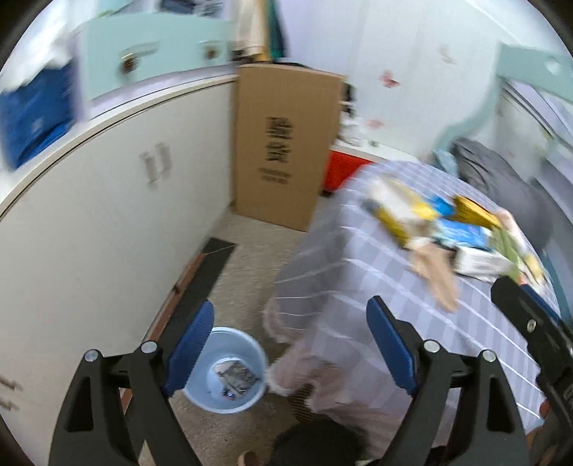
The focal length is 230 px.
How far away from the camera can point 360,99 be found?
1.272 meters

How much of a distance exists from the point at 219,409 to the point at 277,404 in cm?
31.0

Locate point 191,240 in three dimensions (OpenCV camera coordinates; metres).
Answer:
(-0.408, 0.031, 0.907)

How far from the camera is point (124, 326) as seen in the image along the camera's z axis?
0.536 meters

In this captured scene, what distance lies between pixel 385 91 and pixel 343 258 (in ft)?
4.921

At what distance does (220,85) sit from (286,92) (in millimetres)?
264

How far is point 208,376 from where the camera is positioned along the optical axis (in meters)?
0.633

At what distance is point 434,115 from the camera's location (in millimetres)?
1165

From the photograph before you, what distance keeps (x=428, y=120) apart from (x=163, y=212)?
5.493ft

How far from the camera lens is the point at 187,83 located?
2.057 feet

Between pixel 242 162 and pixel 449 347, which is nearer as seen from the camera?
pixel 449 347

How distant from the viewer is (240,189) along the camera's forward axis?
3.823 ft

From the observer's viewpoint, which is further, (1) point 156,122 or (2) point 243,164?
(2) point 243,164

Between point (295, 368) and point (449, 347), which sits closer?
point (449, 347)

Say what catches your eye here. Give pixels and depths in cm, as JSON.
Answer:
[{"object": "blue bin", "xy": [229, 369], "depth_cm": 66.1}, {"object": "cardboard box", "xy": [283, 143], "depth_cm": 93.6}]

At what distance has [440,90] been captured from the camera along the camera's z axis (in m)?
1.022

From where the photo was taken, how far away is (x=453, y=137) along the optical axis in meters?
1.191

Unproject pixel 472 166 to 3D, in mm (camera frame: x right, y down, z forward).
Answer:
(1100, -410, 943)
